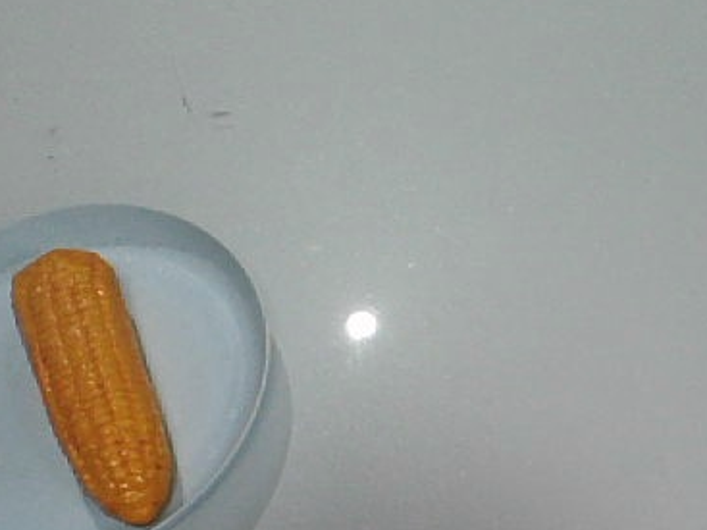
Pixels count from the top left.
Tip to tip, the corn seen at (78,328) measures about 0.130 m.
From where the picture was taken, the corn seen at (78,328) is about 0.406 m away.
